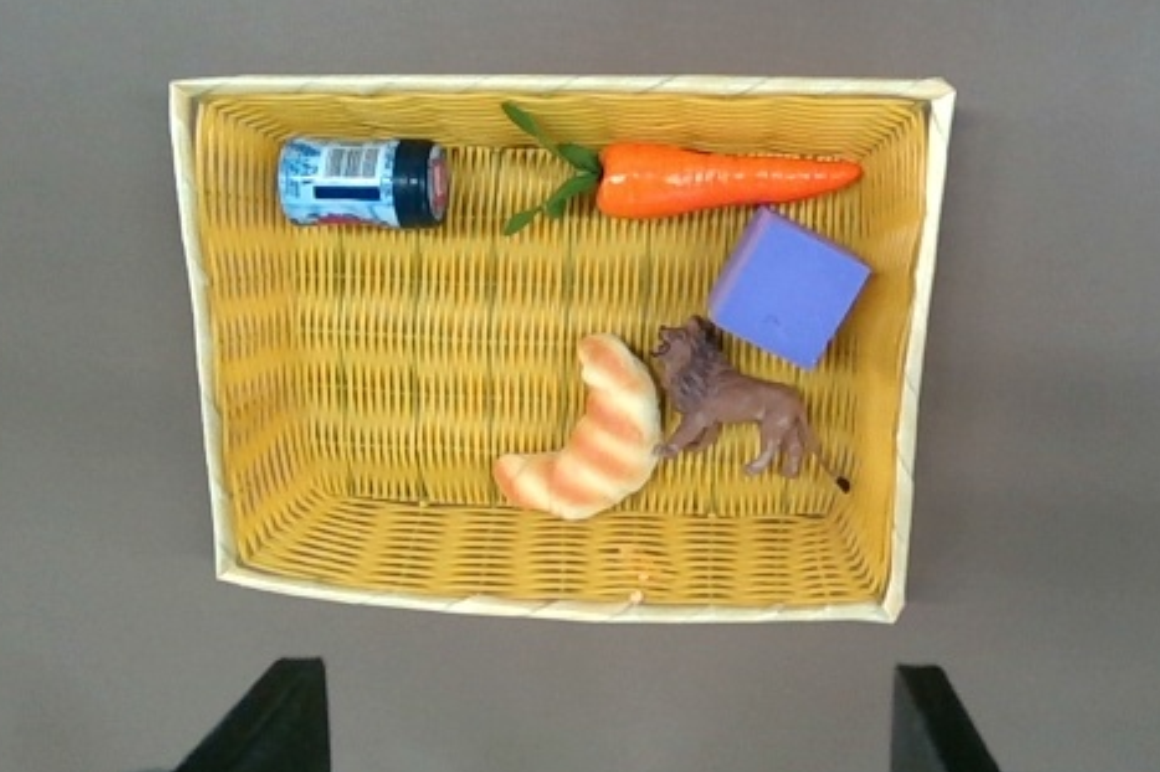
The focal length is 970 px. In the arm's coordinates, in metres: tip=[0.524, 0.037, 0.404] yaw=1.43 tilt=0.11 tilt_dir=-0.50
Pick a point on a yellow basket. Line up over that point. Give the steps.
Yellow basket: pixel (376, 363)
Spot straight below the gripper: (685, 289)
Error right in the picture ≈ -0.183 m
Error up in the picture ≈ -0.044 m
Picture right, in the arm's axes = (cos(yaw), sin(yaw)) = (cos(1.43), sin(1.43)) = (0.140, 0.990)
Picture up, in the arm's axes = (-sin(yaw), cos(yaw)) = (-0.990, 0.140)
Move = error right × picture right + error up × picture up = -0.183 × (0.140, 0.990) + (-0.044) × (-0.990, 0.140) = (0.018, -0.187) m
Goal = tip + move = (0.524, 0.037) + (0.018, -0.187) = (0.542, -0.150) m
Distance to move = √(0.018² + (-0.187)²) = 0.188 m
Lined up before moving (within 0.02 m)? 0.188 ≥ 0.02, so no
